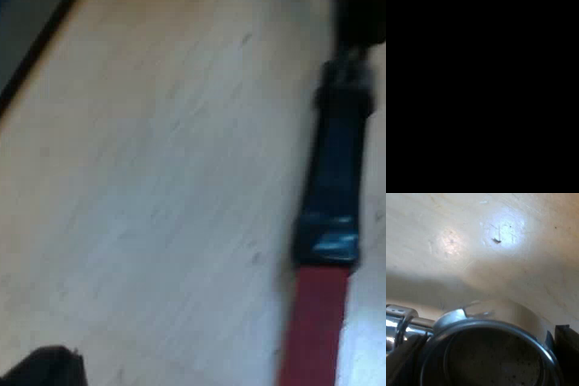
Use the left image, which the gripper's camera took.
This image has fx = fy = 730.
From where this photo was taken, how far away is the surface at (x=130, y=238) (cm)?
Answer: approximately 32.0 cm
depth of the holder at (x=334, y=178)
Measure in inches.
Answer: approximately 11.1 in
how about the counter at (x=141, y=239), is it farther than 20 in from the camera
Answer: no
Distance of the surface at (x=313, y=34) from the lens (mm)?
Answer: approximately 339 mm
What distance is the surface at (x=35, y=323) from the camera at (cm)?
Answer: approximately 31.4 cm
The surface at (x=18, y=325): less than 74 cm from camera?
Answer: yes
